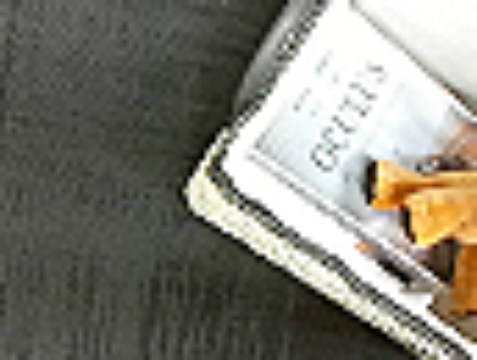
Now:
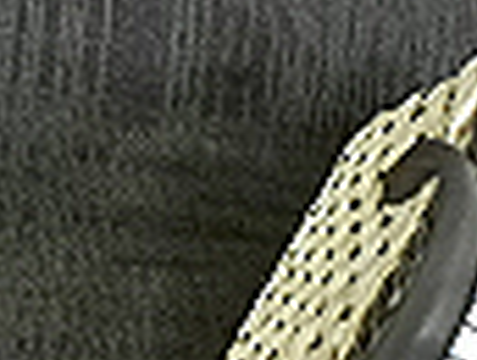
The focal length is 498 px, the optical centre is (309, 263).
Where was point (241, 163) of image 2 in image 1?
[241, 9]
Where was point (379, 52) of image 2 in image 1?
out of view
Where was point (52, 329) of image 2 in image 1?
[133, 90]
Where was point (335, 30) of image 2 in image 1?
out of view
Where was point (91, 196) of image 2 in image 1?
[156, 17]
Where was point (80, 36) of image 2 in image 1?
out of view
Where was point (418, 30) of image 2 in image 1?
out of view
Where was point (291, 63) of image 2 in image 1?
out of view
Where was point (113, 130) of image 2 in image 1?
out of view
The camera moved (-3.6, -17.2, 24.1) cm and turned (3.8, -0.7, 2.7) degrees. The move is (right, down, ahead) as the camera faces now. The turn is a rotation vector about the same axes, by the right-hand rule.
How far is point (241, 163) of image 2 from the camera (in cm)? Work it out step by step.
Same point in image 1: (241, 9)
Lens distortion: small
Corrected for the turn = (241, 9) rotated by (-3.8, 0.7, -2.7) degrees = (238, 53)
Parallax in y = 53 - 163 = -110 px
Pixels from centre = 53 - 263 = -210 px
Depth = (focal length × move down - pixels from centre × move ahead) / parallax = (498 × (-17.2) - (-210) × 24.1) / (-110) = (-8565.6 - (-5061)) / (-110) = -3504.6 / (-110) = 31.9 cm
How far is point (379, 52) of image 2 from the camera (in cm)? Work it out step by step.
Same point in image 1: out of view, so can't triangulate
Depth ≈ 35.0 cm
